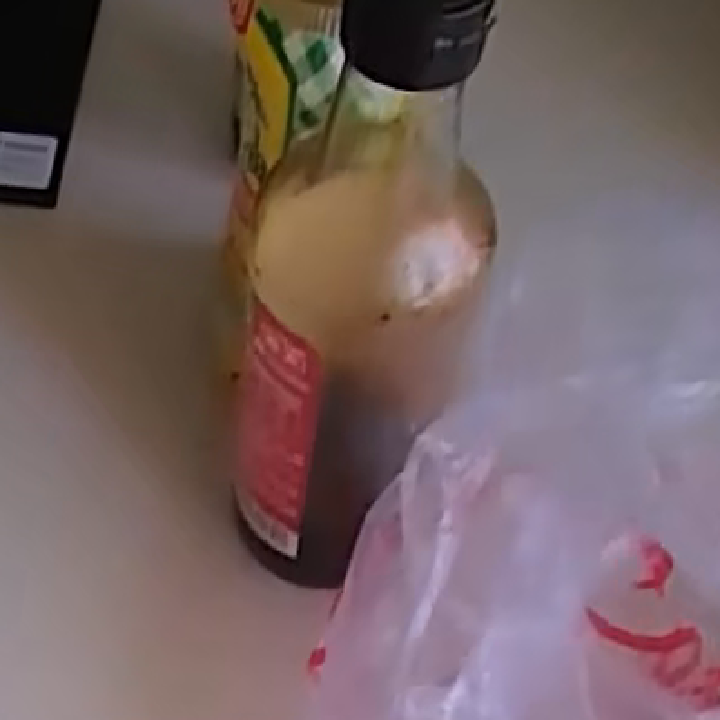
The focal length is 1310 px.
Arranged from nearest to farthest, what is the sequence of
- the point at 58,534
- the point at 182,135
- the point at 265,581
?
the point at 265,581 → the point at 58,534 → the point at 182,135

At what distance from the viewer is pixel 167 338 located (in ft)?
1.73

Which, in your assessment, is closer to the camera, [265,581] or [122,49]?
[265,581]

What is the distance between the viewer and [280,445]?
1.242 feet

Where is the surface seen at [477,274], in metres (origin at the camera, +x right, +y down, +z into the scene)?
(0.030, -0.022, 0.339)

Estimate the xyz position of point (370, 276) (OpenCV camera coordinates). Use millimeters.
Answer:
(2, -20, 313)

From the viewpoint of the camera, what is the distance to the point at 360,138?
14.09 inches

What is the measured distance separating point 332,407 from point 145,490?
13.3 centimetres

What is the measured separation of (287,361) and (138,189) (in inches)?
9.26

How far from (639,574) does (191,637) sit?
157 mm

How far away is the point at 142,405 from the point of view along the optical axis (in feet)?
1.71

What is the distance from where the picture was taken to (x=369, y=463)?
1.349 feet

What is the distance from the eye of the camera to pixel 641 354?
1.596 ft

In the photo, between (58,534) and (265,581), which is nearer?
(265,581)

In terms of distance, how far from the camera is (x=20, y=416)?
20.37 inches

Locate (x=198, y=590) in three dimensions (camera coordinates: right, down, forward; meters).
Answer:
(-0.059, 0.084, 0.475)

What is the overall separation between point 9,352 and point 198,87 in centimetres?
14.2

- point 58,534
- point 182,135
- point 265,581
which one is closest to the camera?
point 265,581

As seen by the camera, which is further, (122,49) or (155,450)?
(122,49)

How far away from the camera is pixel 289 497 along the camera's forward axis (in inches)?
15.73

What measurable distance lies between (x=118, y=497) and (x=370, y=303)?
220 mm

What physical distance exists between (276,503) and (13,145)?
0.22 meters

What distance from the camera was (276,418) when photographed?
366mm
